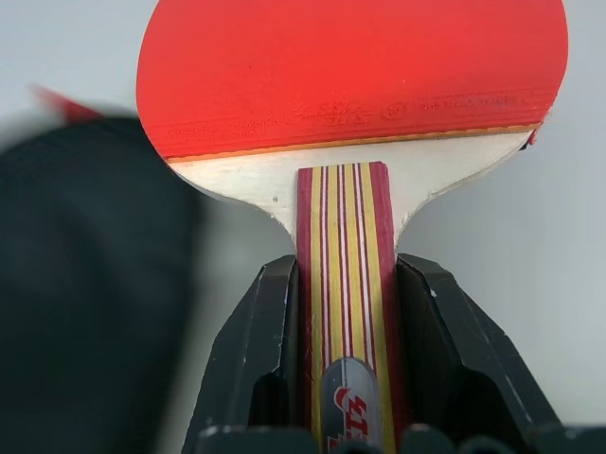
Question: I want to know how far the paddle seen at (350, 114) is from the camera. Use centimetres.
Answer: 11.3 centimetres.

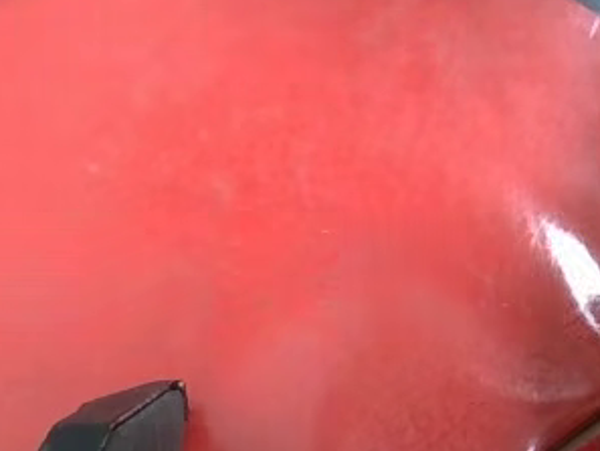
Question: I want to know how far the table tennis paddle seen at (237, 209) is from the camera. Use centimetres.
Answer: 12.3 centimetres.

